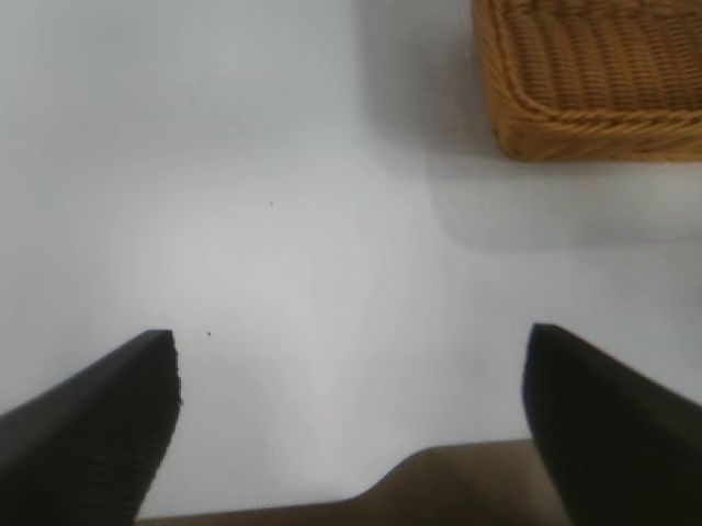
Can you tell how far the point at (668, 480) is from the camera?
73 millimetres
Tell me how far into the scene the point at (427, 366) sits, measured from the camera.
353 millimetres
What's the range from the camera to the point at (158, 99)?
408 millimetres
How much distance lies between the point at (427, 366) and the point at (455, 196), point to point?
122 millimetres
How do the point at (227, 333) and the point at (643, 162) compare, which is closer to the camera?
the point at (227, 333)
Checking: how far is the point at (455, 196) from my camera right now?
400 millimetres
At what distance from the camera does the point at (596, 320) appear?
374 millimetres
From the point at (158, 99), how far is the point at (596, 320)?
339 millimetres
